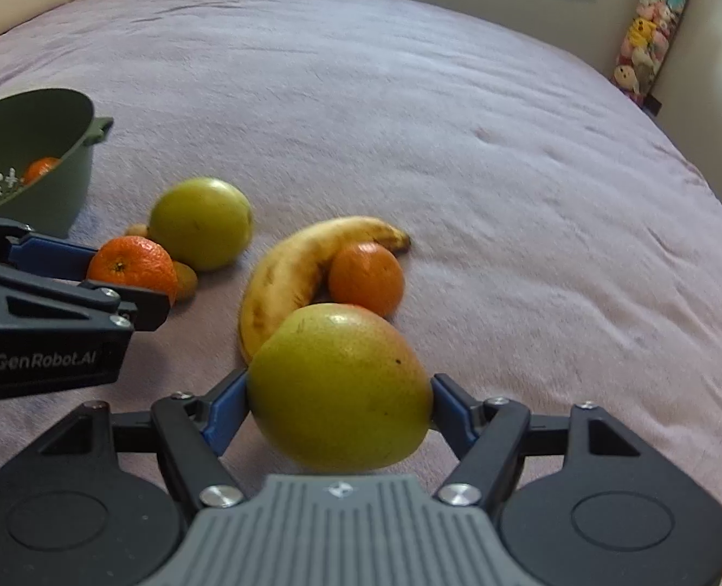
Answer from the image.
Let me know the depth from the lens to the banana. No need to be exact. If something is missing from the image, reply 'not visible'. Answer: ~9 inches
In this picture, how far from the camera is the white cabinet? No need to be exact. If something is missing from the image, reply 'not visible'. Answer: not visible
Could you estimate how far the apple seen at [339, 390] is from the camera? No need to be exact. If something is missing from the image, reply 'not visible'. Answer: ~4 inches
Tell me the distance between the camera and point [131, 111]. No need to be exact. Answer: ~15 inches
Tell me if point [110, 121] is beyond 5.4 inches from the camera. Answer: Yes
